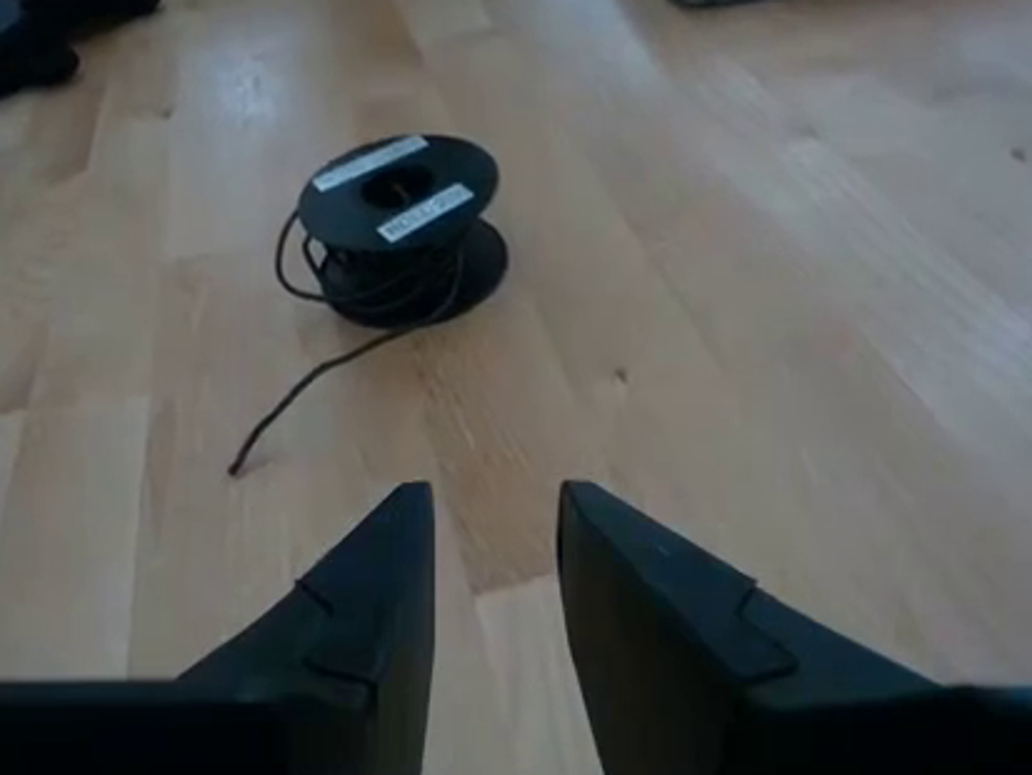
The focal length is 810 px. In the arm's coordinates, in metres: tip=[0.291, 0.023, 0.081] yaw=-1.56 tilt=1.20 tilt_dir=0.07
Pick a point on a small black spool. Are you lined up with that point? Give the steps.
Small black spool: at (403, 251)
Spot straight below the gripper: (539, 770)
Gap right in the image ≈ -0.023 m
Gap up in the image ≈ 0.141 m
Image right, in the arm's axes = (cos(yaw), sin(yaw)) = (cos(-1.56), sin(-1.56)) = (0.011, -1.000)
Image up, in the arm's axes = (-sin(yaw), cos(yaw)) = (1.000, 0.011)
Move = gap right × image right + gap up × image up = -0.023 × (0.011, -1.000) + 0.141 × (1.000, 0.011) = (0.141, 0.025) m
Target = tip + move = (0.291, 0.023) + (0.141, 0.025) = (0.432, 0.048) m
Length of the move = √(0.141² + 0.025²) = 0.143 m
Lined up (within 0.02 m)? 0.143 ≥ 0.02, so no
